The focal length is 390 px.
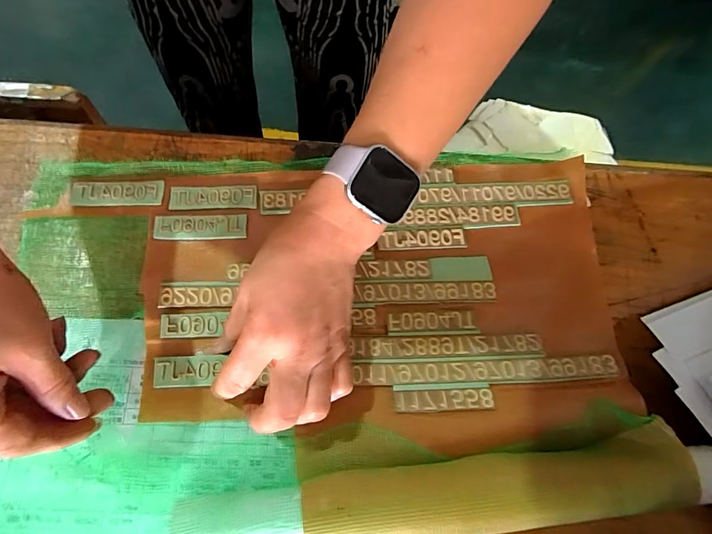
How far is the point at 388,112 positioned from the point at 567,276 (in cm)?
19.4

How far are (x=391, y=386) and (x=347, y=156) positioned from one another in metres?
0.16

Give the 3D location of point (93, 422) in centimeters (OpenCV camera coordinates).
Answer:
(-15.9, 9.4, 21.8)

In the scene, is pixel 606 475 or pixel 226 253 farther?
pixel 226 253

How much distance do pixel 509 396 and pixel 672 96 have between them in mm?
1681

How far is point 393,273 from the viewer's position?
0.30 meters

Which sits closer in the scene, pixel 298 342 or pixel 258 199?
pixel 298 342

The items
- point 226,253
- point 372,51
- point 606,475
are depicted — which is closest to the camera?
point 606,475

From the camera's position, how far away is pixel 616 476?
0.24 meters

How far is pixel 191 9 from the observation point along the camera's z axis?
1.504 ft

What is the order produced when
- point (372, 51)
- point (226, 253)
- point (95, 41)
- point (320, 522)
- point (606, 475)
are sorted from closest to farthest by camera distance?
1. point (320, 522)
2. point (606, 475)
3. point (226, 253)
4. point (372, 51)
5. point (95, 41)

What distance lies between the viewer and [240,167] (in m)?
0.32

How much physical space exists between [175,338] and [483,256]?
244 millimetres

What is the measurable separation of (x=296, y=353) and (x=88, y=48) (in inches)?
74.18

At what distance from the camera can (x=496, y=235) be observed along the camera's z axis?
0.33 m

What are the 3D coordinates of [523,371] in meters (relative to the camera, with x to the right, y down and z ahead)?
(0.117, 0.074, 0.284)

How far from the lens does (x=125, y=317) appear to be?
270 millimetres

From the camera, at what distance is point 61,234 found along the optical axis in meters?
0.29

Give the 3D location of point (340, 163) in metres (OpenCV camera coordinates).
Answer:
(-0.010, -0.061, 0.228)

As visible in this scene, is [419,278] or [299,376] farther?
[419,278]

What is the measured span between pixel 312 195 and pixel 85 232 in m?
0.20

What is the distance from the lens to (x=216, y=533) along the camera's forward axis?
20.9cm

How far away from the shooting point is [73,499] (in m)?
0.23
